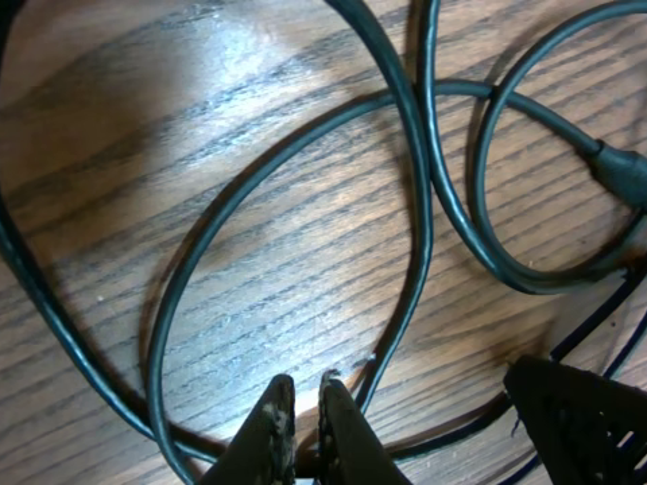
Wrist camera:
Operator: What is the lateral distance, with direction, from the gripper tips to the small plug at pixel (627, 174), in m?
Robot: 0.109 right
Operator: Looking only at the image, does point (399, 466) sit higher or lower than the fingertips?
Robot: Lower
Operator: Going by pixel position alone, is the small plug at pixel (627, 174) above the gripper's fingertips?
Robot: Yes
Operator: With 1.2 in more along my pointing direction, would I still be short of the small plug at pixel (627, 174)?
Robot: Yes
